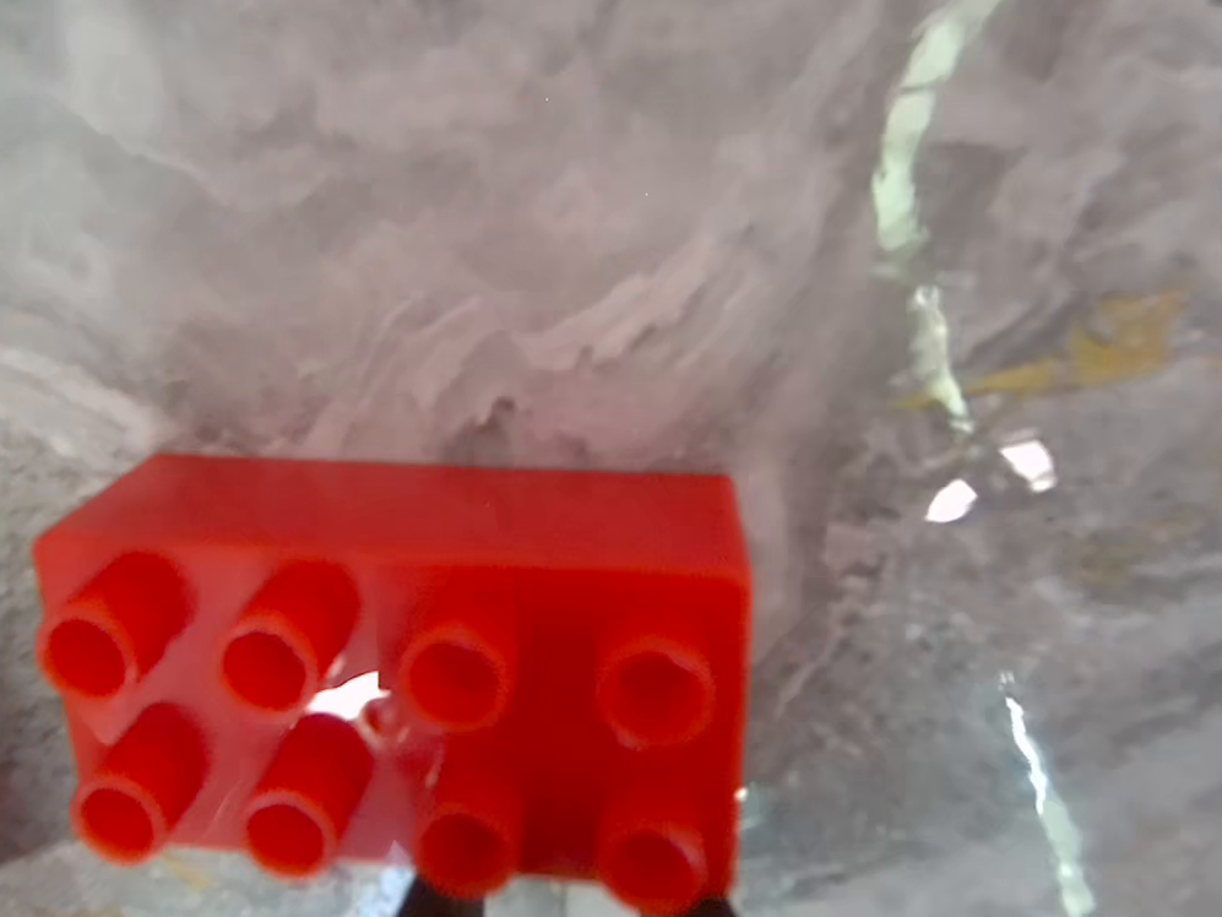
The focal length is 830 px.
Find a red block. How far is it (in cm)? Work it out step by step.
Position in the image: (541, 604)
Edge pixels: (45, 671), (743, 697)
Size in pixels = √((743 - 45)² + (697 - 671)²) = 698 px
Physical size ≈ 6.0 cm
Distance from the camera = focal length × physical size / size in pixels = 830 × 6.0 / 698 = 7.1 cm
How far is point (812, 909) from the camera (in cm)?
9.9
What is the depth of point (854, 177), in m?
0.075
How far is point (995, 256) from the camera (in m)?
0.076
